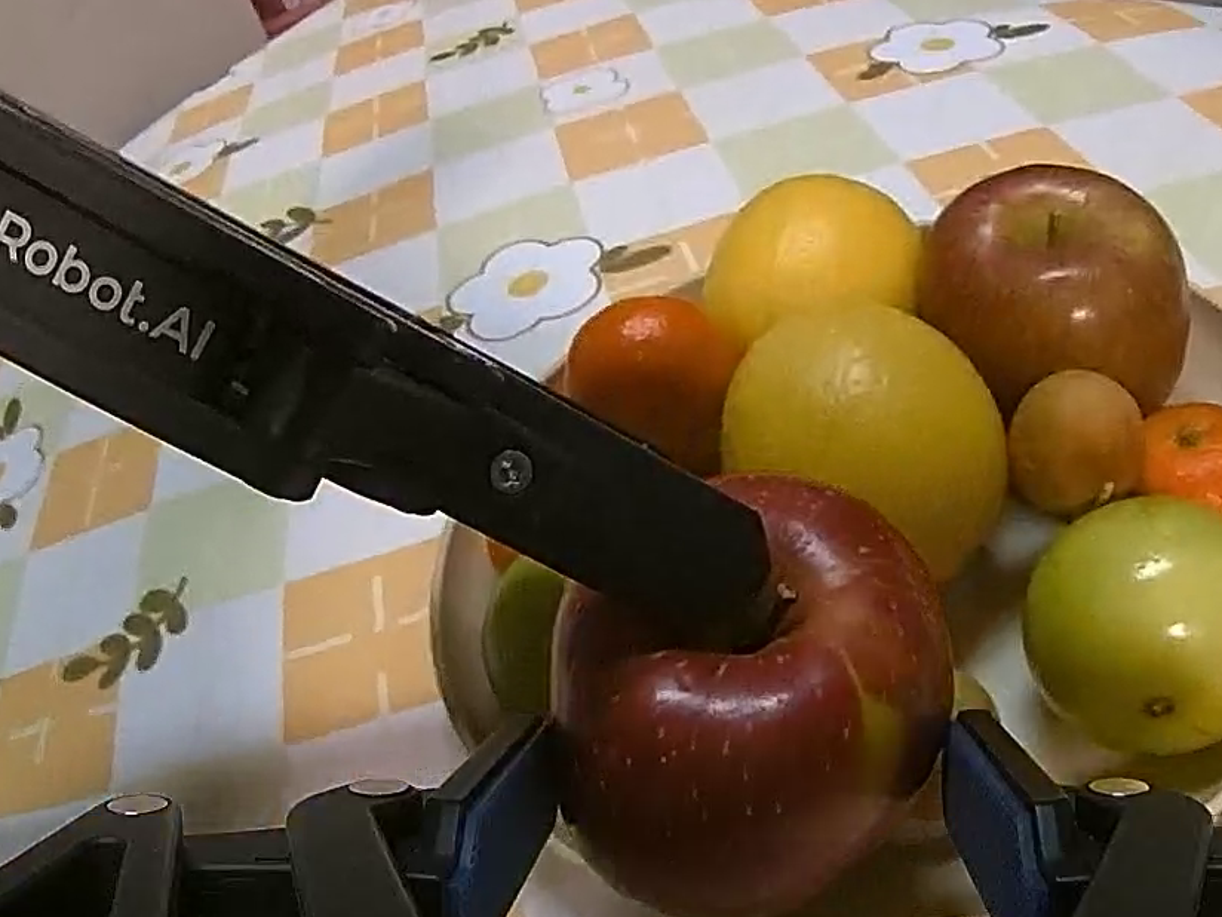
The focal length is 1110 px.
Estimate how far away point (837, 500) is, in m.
0.14
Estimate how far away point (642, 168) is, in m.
0.40
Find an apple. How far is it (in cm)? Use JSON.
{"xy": [722, 782], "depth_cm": 12.1}
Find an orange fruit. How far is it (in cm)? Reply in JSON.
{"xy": [1209, 453], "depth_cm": 20.5}
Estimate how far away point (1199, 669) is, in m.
0.17
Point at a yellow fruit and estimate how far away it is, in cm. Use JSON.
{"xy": [862, 399], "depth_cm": 20.1}
